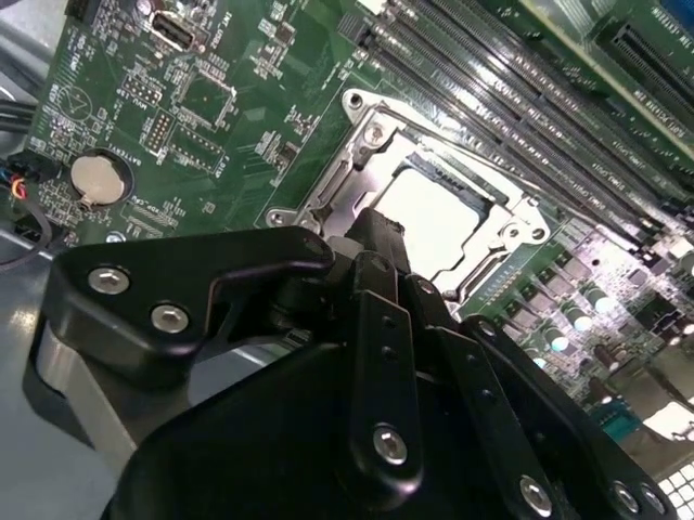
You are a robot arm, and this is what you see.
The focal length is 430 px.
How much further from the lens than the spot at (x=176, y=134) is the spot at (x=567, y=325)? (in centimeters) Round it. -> around 4 cm
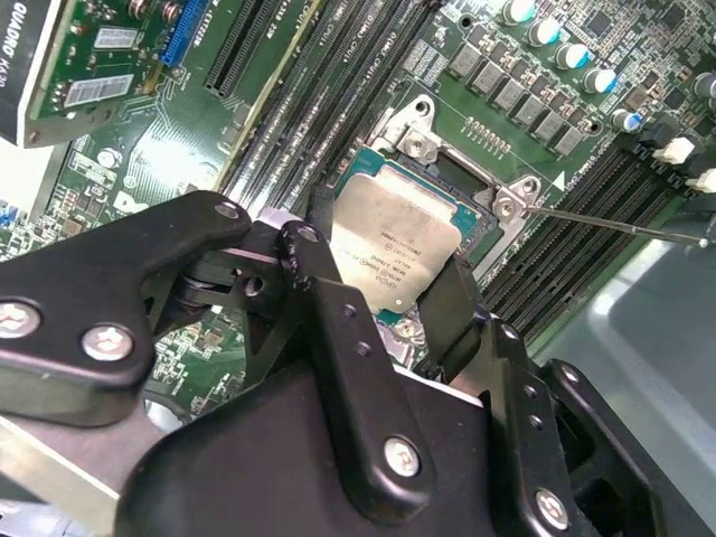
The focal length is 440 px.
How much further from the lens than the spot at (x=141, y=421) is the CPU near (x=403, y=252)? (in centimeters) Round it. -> around 8 cm
